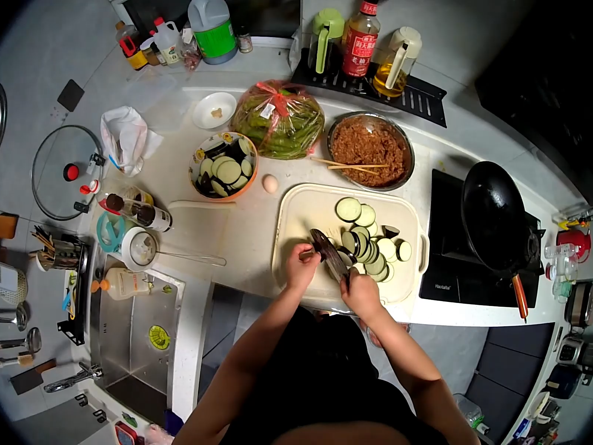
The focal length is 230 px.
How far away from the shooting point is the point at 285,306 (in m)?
0.45

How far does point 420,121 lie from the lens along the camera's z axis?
60.3cm

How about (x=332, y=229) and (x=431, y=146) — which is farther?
(x=431, y=146)

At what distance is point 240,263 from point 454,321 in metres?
0.72

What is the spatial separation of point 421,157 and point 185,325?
0.96 meters

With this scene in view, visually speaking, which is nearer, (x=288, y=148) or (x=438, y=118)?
(x=438, y=118)

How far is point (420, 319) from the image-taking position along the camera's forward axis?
22.54 inches

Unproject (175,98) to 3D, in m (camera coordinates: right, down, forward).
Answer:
(-0.432, -0.442, 0.645)

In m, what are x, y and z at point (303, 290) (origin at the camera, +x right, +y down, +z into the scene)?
(0.016, 0.149, 0.488)

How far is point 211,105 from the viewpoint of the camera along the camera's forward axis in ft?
2.26

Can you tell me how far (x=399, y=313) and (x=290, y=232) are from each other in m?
0.39

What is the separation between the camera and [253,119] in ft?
1.84

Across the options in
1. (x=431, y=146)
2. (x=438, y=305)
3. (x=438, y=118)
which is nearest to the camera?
(x=438, y=118)

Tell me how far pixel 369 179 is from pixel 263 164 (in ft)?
1.06

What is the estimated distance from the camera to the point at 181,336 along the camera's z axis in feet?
1.91

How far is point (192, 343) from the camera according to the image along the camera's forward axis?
57.8cm

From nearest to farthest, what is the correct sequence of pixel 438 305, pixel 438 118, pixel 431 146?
pixel 438 118, pixel 438 305, pixel 431 146

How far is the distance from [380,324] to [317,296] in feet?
0.81

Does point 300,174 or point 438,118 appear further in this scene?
point 300,174

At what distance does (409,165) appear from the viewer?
0.61m

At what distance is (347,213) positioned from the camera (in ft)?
1.97

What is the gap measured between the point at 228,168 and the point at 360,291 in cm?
43.7

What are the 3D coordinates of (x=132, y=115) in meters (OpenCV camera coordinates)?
(-0.573, -0.376, 0.579)
